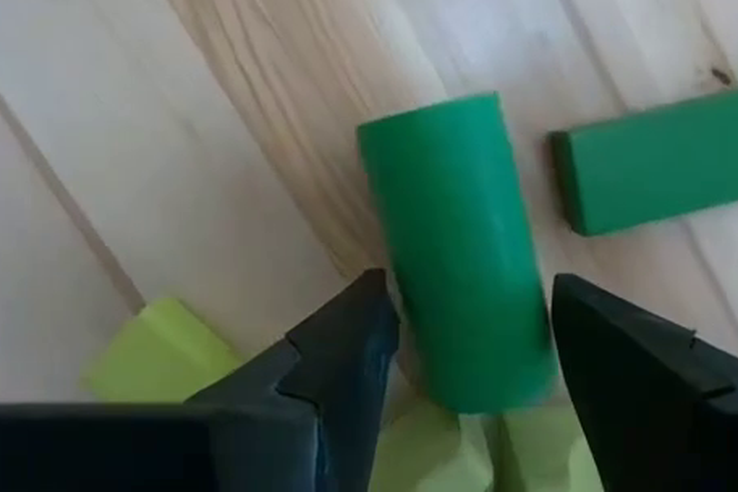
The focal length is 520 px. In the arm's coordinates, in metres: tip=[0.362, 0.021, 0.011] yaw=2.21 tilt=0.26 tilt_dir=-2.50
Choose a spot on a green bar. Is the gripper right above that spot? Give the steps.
Green bar: pixel (719, 149)
Going straight down, the gripper lands at: (478, 290)
Gap right in the picture ~ 0.051 m
Gap up in the picture ~ 0.030 m
Picture right, in the arm's axes = (cos(yaw), sin(yaw)) = (cos(2.21), sin(2.21)) = (-0.597, 0.803)
Picture up, in the arm's axes = (-sin(yaw), cos(yaw)) = (-0.803, -0.597)
Move = gap right * picture right + gap up * picture up = 0.051 * (-0.597, 0.803) + 0.030 * (-0.803, -0.597) = (-0.055, 0.023) m
Target = tip + move = (0.362, 0.021) + (-0.055, 0.023) = (0.307, 0.044) m
Distance to move = sqrt((-0.055)**2 + 0.023**2) = 0.060 m
Lined up (within 0.02 m)? 0.060 >= 0.02, so no
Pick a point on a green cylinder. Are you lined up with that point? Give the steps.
Green cylinder: pixel (436, 149)
Going straight down, the gripper lands at: (478, 290)
Gap right in the picture ~ -0.009 m
Gap up in the picture ~ 0.029 m
Picture right, in the arm's axes = (cos(yaw), sin(yaw)) = (cos(2.21), sin(2.21)) = (-0.597, 0.803)
Picture up, in the arm's axes = (-sin(yaw), cos(yaw)) = (-0.803, -0.597)
Move = gap right * picture right + gap up * picture up = -0.009 * (-0.597, 0.803) + 0.029 * (-0.803, -0.597) = (-0.018, -0.025) m
Target = tip + move = (0.362, 0.021) + (-0.018, -0.025) = (0.344, -0.004) m
Distance to move = sqrt((-0.018)**2 + (-0.025)**2) = 0.031 m
Lined up (within 0.02 m)? 0.031 >= 0.02, so no
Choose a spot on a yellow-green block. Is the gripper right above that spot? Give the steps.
Yellow-green block: pixel (165, 356)
Going straight down, the gripper lands at: (478, 290)
Gap right in the picture ~ -0.068 m
Gap up in the picture ~ -0.016 m
Picture right, in the arm's axes = (cos(yaw), sin(yaw)) = (cos(2.21), sin(2.21)) = (-0.597, 0.803)
Picture up, in the arm's axes = (-sin(yaw), cos(yaw)) = (-0.803, -0.597)
Move = gap right * picture right + gap up * picture up = -0.068 * (-0.597, 0.803) + (-0.016) * (-0.803, -0.597) = (0.053, -0.045) m
Target = tip + move = (0.362, 0.021) + (0.053, -0.045) = (0.415, -0.024) m
Distance to move = sqrt(0.053**2 + (-0.045)**2) = 0.070 m
Lined up (within 0.02 m)? 0.070 >= 0.02, so no
